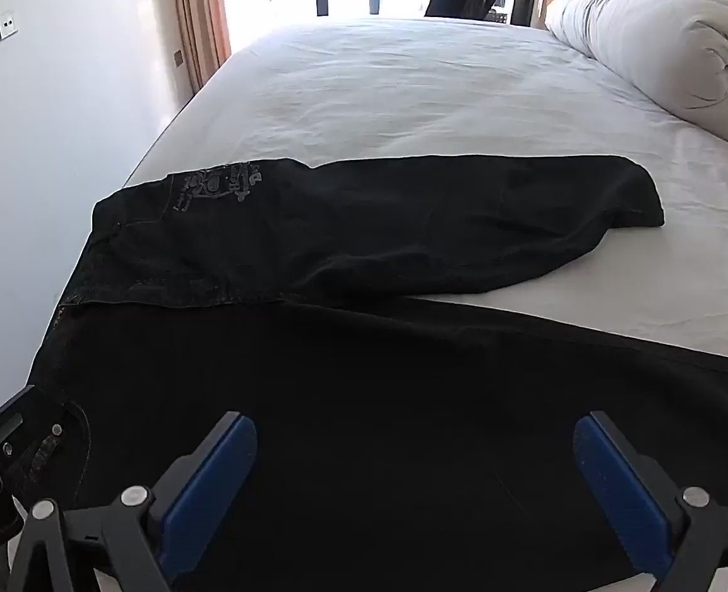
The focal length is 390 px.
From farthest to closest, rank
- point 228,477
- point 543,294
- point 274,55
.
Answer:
point 274,55 > point 543,294 > point 228,477

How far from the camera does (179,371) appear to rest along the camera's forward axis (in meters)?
0.221

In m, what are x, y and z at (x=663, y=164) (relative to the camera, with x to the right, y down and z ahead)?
(0.532, -0.244, 0.517)

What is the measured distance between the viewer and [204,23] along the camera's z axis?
1.676 m

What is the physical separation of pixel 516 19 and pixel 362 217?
2.665m

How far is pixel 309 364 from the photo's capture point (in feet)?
0.746

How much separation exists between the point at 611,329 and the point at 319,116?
1.492 feet

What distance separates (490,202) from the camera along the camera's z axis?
0.346m

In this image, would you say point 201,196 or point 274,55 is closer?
point 201,196

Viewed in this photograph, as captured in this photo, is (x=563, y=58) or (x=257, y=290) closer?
(x=257, y=290)

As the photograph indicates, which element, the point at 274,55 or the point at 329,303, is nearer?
the point at 329,303

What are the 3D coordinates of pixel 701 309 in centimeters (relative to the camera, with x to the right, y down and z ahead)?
(36.1, 1.4, 30.0)

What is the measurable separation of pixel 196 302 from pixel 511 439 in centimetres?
21.9

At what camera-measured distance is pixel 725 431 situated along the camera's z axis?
0.574 ft

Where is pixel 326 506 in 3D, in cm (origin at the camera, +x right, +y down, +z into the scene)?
(-2.2, 10.7, 17.7)

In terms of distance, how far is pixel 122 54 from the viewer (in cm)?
121.3

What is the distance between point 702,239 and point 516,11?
2480mm

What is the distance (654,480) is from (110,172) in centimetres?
176.8

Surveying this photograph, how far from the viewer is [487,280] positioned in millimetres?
278

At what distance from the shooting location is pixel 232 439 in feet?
0.316

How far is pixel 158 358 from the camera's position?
22.5 cm

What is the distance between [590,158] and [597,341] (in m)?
0.314

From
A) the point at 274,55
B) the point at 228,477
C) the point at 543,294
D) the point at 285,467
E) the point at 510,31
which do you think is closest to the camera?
the point at 228,477
